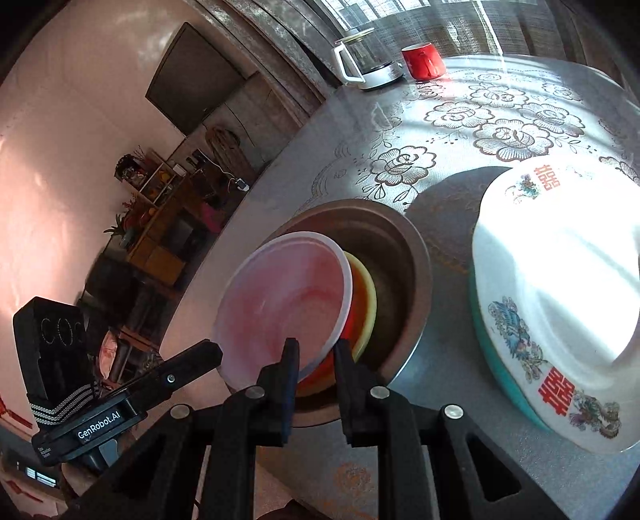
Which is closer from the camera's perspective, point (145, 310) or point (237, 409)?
point (237, 409)

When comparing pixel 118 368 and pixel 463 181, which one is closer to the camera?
pixel 463 181

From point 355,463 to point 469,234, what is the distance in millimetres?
197

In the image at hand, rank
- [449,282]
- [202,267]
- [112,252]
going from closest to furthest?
[449,282] → [202,267] → [112,252]

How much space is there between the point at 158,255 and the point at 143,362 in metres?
1.20

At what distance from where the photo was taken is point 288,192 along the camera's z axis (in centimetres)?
38.8

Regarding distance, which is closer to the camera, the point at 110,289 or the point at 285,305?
the point at 285,305

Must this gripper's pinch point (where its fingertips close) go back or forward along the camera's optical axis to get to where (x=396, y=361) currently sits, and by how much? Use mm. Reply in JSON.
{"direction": "back", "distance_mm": 20}

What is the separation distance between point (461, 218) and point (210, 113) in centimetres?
189.7

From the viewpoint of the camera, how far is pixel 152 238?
7.133 ft

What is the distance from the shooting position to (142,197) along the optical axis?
7.237ft

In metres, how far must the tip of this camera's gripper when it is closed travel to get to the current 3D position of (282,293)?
0.07

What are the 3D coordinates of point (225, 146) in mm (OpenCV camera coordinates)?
(-696, -1044, 1632)

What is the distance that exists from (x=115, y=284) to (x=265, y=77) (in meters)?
2.49

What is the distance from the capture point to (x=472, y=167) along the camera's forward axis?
8.01 inches

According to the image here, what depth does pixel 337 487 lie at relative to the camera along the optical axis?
128 millimetres

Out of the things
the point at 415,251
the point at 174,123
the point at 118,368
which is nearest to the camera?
the point at 415,251

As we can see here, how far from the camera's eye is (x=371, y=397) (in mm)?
74

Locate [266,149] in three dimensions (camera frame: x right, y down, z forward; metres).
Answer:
(-0.346, -0.934, 1.565)

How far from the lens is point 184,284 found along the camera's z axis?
2358 mm

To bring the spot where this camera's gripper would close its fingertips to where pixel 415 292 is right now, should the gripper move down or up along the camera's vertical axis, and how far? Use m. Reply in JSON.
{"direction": "up", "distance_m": 0.030}

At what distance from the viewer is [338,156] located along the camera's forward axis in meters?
0.36

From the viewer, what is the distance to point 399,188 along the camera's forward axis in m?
0.25

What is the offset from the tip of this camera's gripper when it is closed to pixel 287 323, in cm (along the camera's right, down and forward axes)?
(-2.1, -0.5, 4.7)

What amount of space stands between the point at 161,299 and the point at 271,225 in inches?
104.77

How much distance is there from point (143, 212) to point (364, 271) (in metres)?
3.00

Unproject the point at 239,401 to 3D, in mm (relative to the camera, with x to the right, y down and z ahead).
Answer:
(-25, 41, 73)
